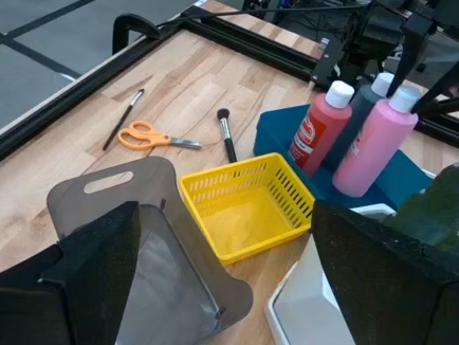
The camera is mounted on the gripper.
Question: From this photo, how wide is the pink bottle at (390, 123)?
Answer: approximately 0.050 m

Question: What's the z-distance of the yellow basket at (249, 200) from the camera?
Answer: approximately 0.476 m

